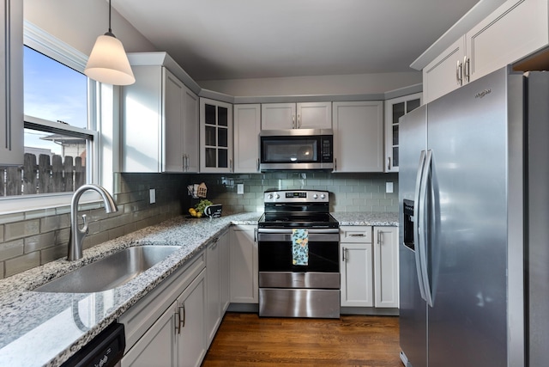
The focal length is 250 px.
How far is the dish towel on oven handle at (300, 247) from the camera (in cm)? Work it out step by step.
Opposite edges: (299, 228), (300, 265)
Real size ≈ 33.5 cm
Size in pixels = √((300 - 299)² + (265 - 228)²) = 37 px
Distance = focal length × real size / size in pixels = 250 × 33.5 / 37 = 226.4 cm
